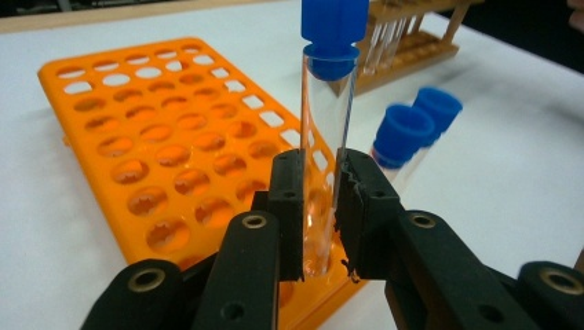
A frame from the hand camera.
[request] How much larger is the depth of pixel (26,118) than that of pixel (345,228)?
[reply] 0.145 meters.
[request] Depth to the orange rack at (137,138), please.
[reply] 0.170 meters.
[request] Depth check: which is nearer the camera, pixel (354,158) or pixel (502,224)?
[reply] Pixel (354,158).
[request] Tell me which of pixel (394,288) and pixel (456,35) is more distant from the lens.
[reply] Pixel (456,35).
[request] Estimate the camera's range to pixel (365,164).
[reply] 0.092 meters.
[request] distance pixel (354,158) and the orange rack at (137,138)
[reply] 0.132 meters.
